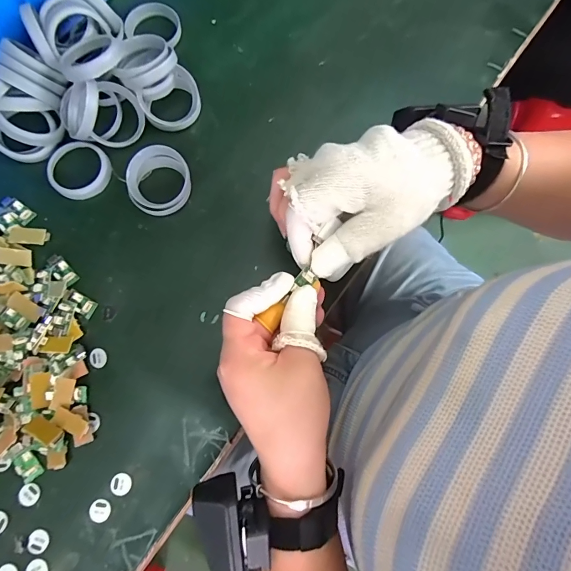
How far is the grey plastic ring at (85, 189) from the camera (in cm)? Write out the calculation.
Edge pixels: (46, 170), (112, 170)
Real size: about 6.6 cm
Size in the image = 112 - 46 = 66 px
Focal length: about 360 px
Distance = focal length * real size / size in the image = 360 * 6.6 / 66 = 36.0 cm
